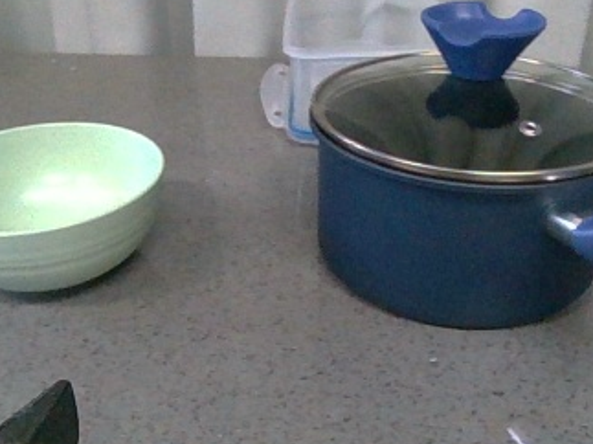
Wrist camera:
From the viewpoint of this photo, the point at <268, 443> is 11.8 inches away.
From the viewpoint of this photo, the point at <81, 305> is 15.1 inches away.
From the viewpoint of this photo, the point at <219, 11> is 28.9 inches away.
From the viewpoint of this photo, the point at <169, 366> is 13.4 inches away.
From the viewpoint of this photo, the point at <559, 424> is 12.0 inches away.
